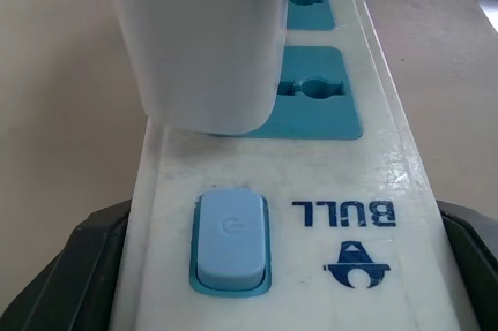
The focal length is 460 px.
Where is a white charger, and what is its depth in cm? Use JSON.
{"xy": [197, 14], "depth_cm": 6.5}
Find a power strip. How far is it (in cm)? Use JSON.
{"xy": [369, 280], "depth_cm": 7.5}
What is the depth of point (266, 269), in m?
0.075
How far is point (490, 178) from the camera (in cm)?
13.5
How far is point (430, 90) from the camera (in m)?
0.162
